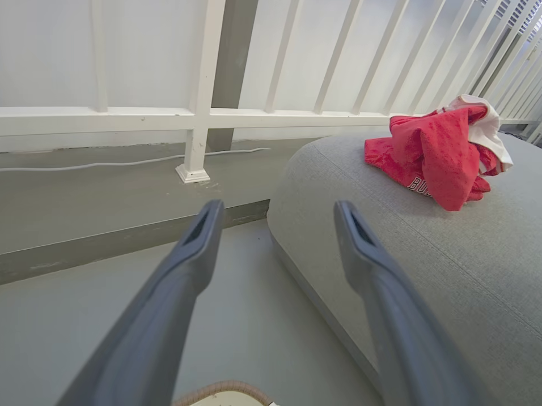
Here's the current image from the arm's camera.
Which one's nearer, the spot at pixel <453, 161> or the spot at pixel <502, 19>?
The spot at pixel <453, 161>.

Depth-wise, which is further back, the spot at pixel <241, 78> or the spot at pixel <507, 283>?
The spot at pixel <241, 78>.

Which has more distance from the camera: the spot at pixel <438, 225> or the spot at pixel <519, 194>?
The spot at pixel <519, 194>.

